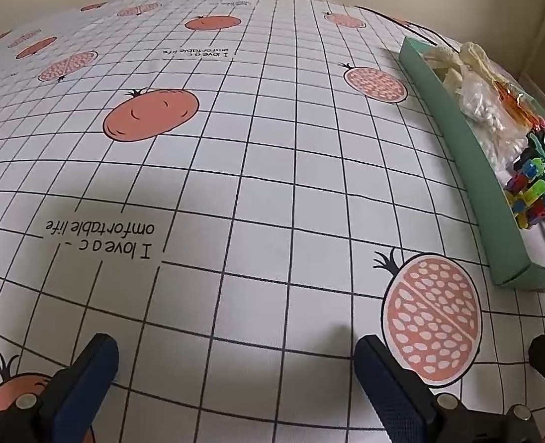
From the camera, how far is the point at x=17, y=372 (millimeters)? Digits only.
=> 88
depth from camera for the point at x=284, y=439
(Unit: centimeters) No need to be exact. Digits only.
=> 9
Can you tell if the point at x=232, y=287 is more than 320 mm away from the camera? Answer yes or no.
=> No
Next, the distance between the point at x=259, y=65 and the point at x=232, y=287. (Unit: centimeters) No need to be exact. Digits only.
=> 21
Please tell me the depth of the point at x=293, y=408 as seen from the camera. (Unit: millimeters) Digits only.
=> 100
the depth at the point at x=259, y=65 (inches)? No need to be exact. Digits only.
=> 10
